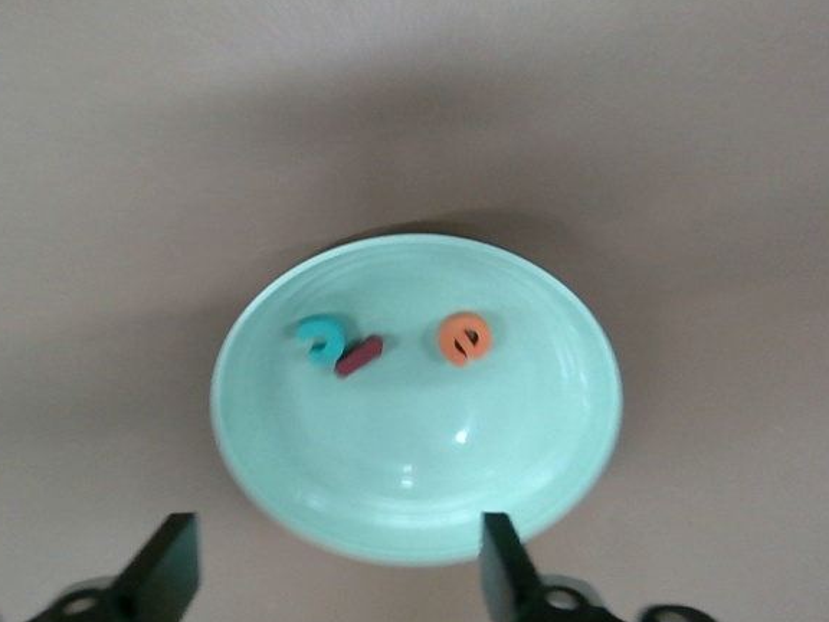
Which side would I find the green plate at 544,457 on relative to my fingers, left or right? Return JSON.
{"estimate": "right"}
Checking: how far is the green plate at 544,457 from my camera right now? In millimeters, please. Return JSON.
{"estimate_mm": 299}
